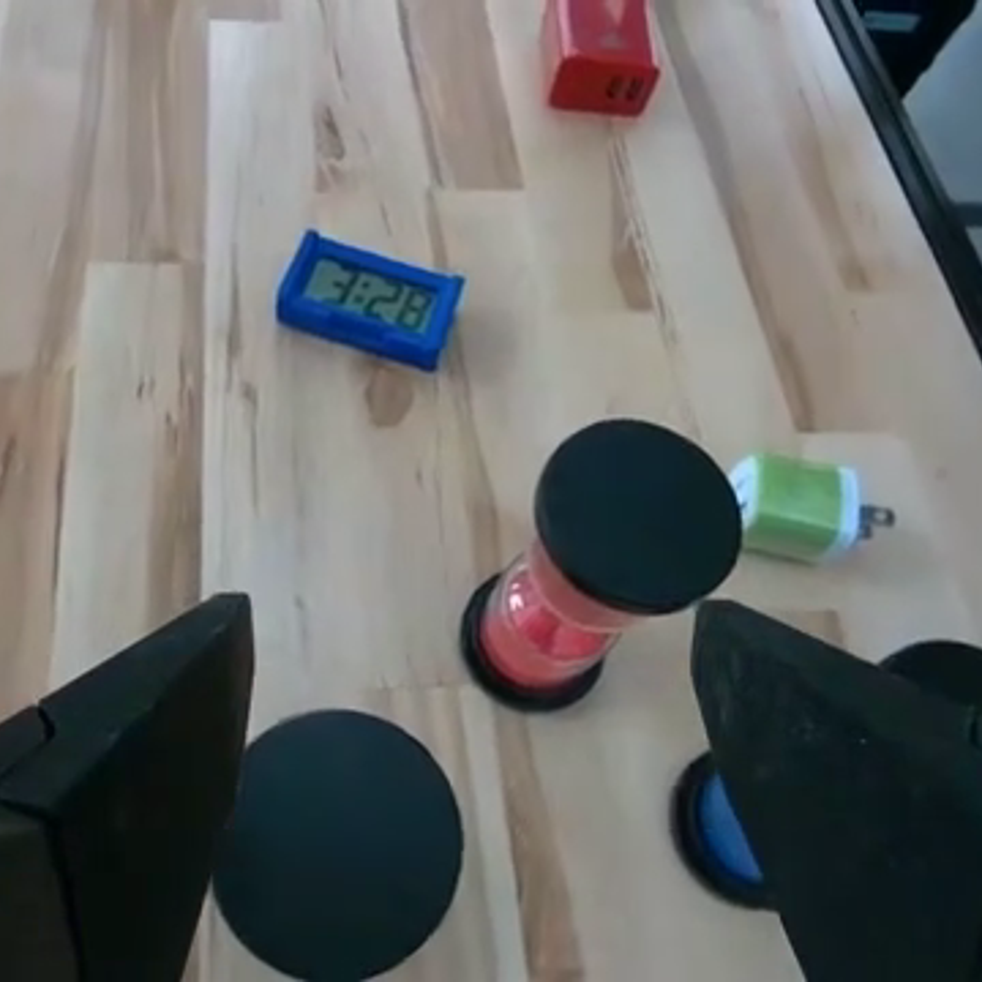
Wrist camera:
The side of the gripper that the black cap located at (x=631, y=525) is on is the right.
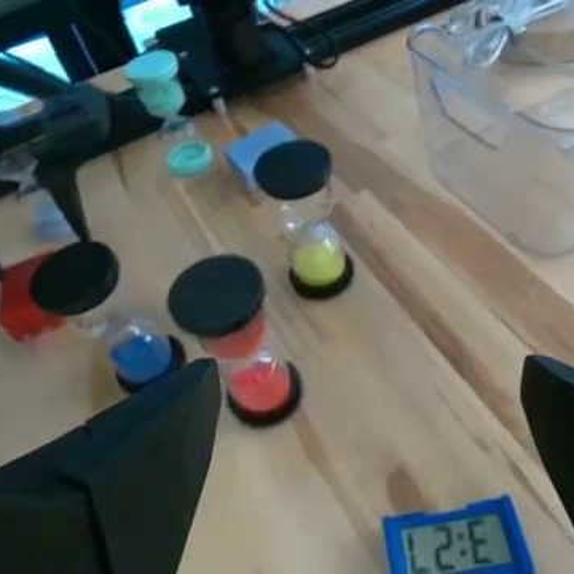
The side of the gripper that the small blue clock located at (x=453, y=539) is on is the right.
